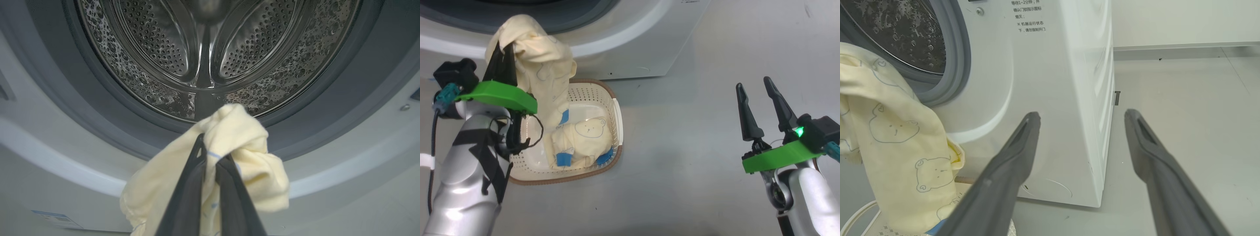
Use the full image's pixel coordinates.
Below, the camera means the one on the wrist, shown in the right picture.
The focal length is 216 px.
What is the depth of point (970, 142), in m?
0.374
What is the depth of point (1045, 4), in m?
0.195
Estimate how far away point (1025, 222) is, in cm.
47.7
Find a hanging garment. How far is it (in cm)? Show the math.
Location: (888, 128)
Endpoints: (847, 158), (922, 103)
Size in pixels = √((922 − 847)² + (158 − 103)²) = 93 px
Actual size ≈ 12.6 cm
Depth = focal length × actual size ÷ size in pixels = 216 × 12.6 ÷ 93 = 29.3 cm
